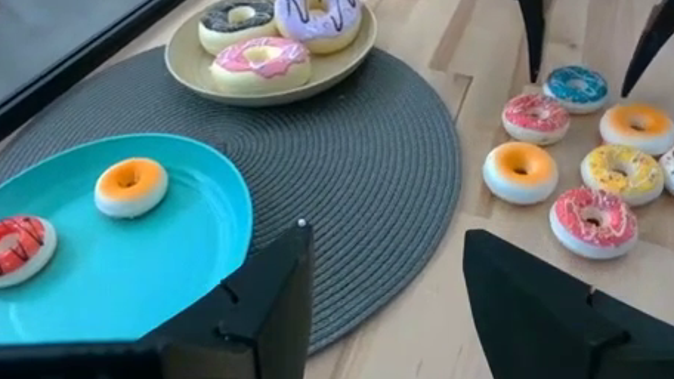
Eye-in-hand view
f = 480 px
[request] How much more must the gripper move forward for its fingers to be level with the beige plate at (193, 59) in metres?
[reply] 0.36
[request] Closer to the jaws, the blue donut at (577, 87) or is it the teal plate at (193, 210)?
[reply] teal plate
[request] Side of the beige plate at (193, 59) with respect to the end effector: left or right?
[reply] left
